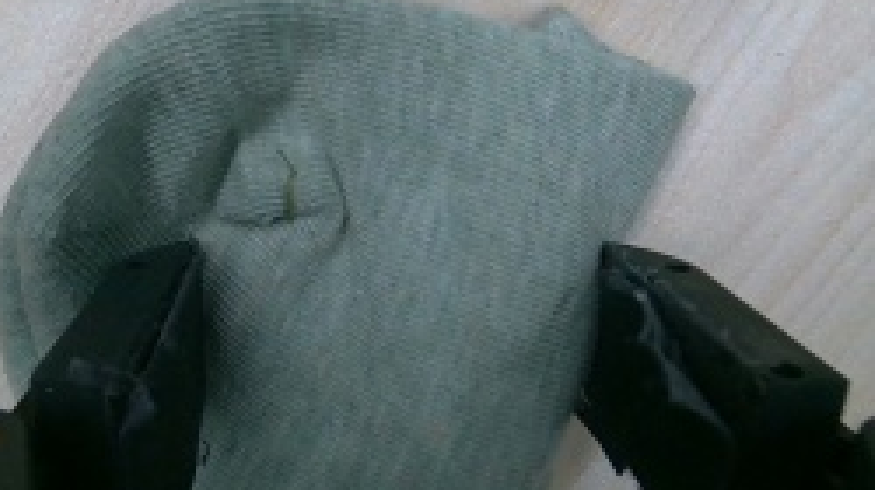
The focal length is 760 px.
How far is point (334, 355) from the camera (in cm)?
9.0
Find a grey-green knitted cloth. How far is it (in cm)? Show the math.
Location: (400, 152)
Edge pixels: (18, 181), (582, 357)
Size in pixels = √((582 − 18)² + (357 − 181)²) = 591 px
Real size ≈ 7.0 cm
Depth = focal length × real size / size in pixels = 760 × 7.0 / 591 = 9.0 cm
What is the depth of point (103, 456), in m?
0.065
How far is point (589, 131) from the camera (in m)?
0.100
